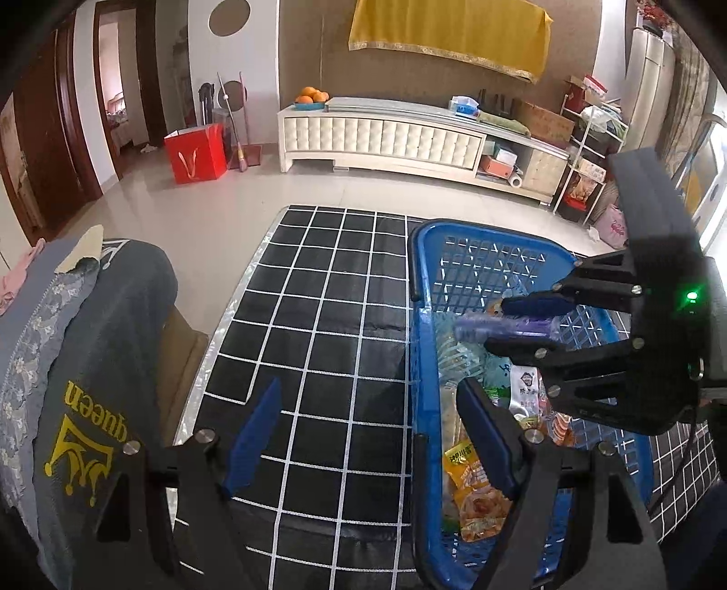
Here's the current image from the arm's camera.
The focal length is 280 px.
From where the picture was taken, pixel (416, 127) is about 1241 millimeters away.
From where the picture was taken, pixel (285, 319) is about 305 millimeters away.
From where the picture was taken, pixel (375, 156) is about 1388 millimeters away.
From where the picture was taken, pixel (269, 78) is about 1259 millimeters away.
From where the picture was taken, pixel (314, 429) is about 231 millimeters away.
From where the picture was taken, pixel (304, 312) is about 314 millimeters away.
